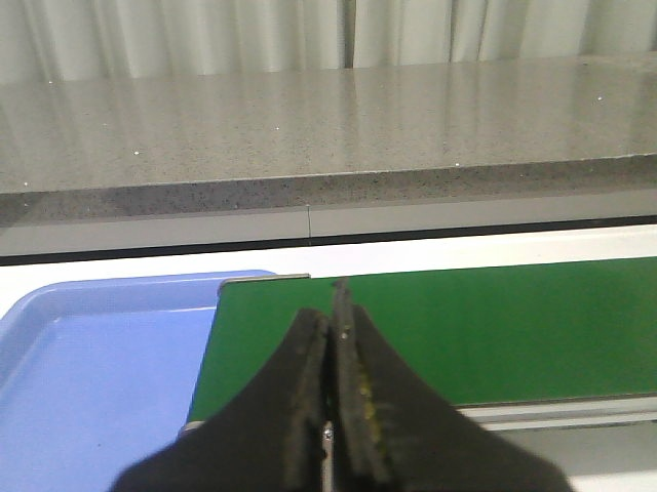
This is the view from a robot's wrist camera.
Okay, how far behind the blue tray at (92, 359) does pixel (375, 201) sit in inches? Reply in plain English. -> The camera's distance to pixel (375, 201) is greater than its distance to the blue tray at (92, 359) by 5.9 in.
How much larger is the depth of pixel (628, 221) than that of pixel (594, 301) in inches? Reply in plain English. -> Pixel (628, 221) sits deeper in the scene than pixel (594, 301), by 9.8 in.
Which is farther away in this picture, pixel (526, 239) or pixel (583, 383)? Reply in plain English. -> Checking pixel (526, 239) against pixel (583, 383), the farther from the camera turns out to be pixel (526, 239).
Depth of pixel (110, 400) from the viewer in inches? Reply in plain English. -> Seen from the camera, pixel (110, 400) lies at a depth of 16.0 in.
If I'm looking through this camera, how far away is pixel (325, 162) in inches? Reply in plain English. -> Looking through the camera, pixel (325, 162) is about 24.0 in away.
